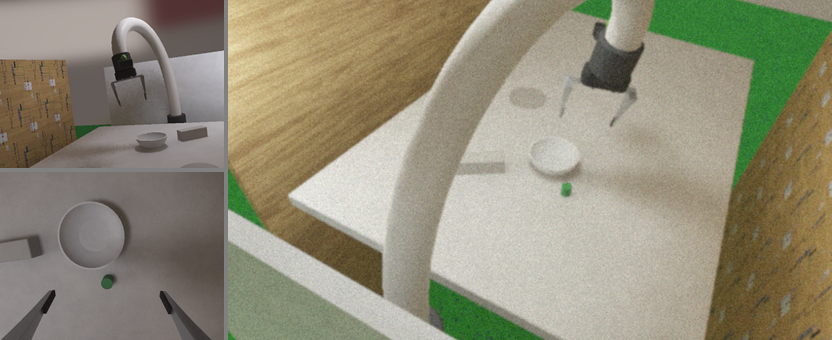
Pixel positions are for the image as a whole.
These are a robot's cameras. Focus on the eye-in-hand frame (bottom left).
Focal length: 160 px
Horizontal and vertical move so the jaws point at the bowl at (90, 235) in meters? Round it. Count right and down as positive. -0.03, -0.01
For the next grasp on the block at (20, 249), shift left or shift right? left
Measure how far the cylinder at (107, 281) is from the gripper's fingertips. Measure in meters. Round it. 0.13
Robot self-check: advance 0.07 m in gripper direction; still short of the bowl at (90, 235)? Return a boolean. true
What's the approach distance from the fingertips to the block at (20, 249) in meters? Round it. 0.13
